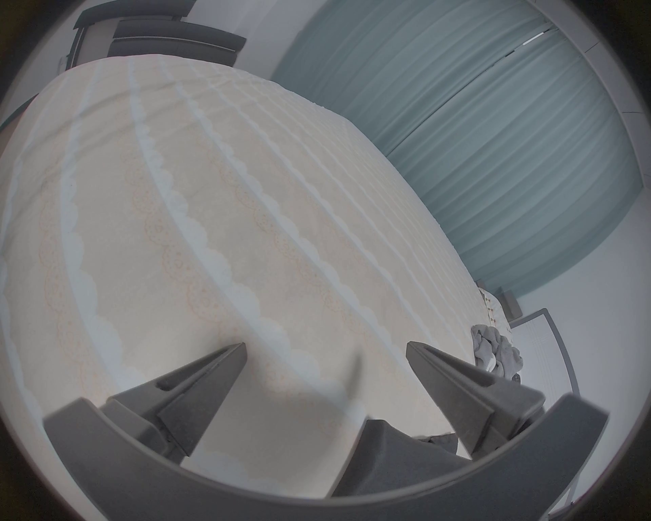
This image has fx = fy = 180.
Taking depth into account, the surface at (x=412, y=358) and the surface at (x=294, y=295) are 0.088 metres apart.
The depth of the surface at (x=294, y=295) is 0.127 metres.
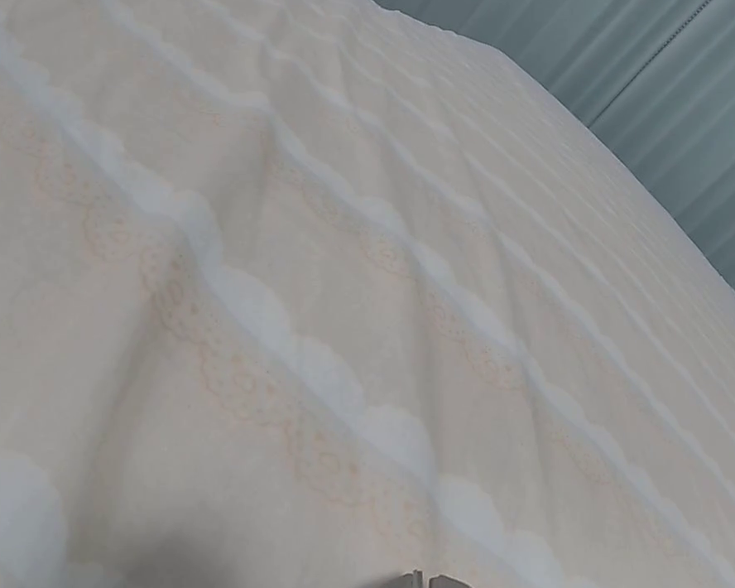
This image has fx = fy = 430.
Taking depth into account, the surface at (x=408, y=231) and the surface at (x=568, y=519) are 0.131 metres apart.
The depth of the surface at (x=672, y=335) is 0.313 metres.
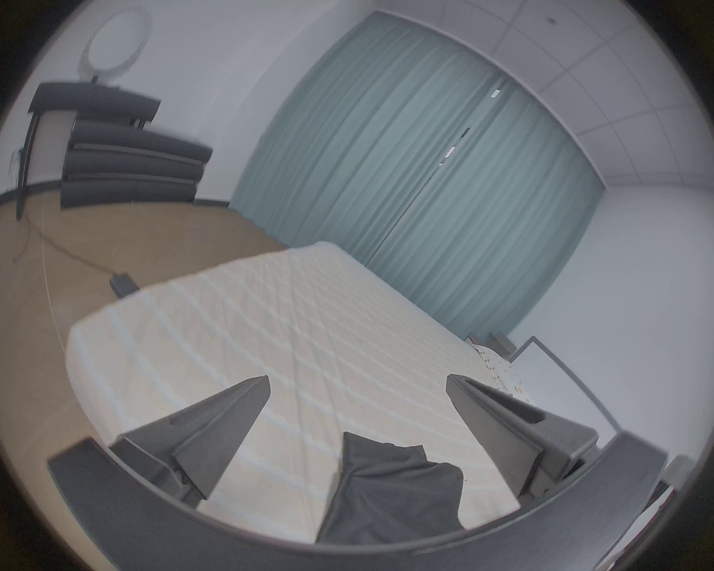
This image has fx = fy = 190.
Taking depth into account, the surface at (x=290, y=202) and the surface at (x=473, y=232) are 1.701 metres apart.
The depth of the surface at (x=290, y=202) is 1.716 metres.
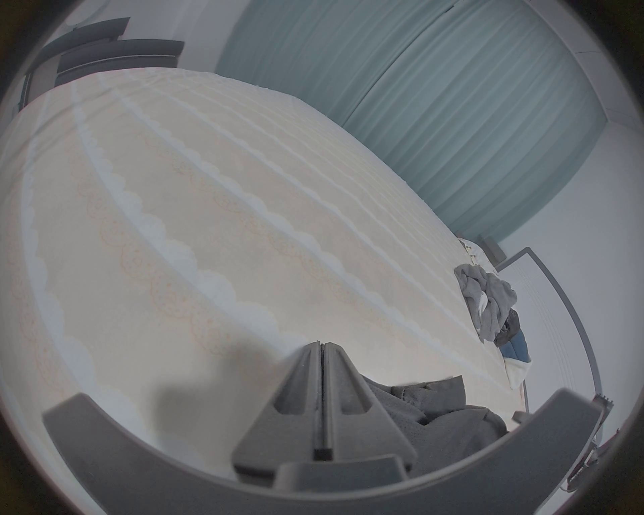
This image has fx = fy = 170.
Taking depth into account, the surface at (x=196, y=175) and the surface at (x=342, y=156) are 0.373 metres apart.
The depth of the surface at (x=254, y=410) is 0.062 metres.
